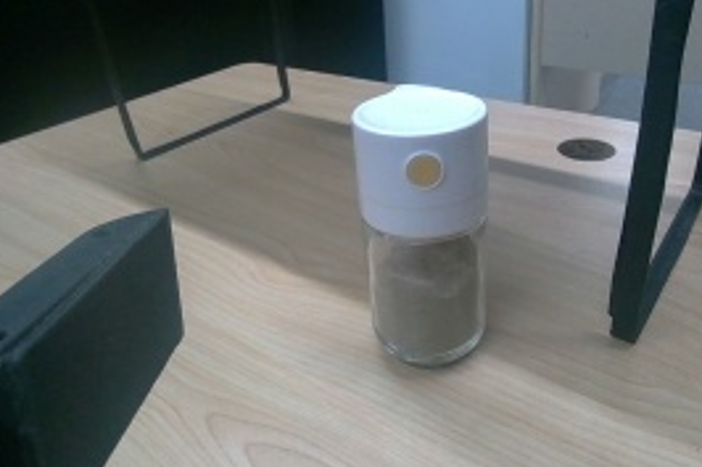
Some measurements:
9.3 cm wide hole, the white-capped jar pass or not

Yes

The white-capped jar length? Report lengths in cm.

It comes to about 15.8 cm.

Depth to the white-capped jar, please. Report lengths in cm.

The camera is 28.8 cm from the white-capped jar.

